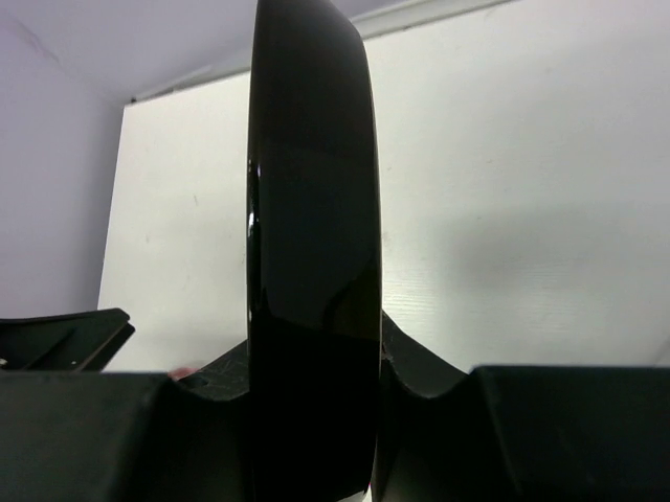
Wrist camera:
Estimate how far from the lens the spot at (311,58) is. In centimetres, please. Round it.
7

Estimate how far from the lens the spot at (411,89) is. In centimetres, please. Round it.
50

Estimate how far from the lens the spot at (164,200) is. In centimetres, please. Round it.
65

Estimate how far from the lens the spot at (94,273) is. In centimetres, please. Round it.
71

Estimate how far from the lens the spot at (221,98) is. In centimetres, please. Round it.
64

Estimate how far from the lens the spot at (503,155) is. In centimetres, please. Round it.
44

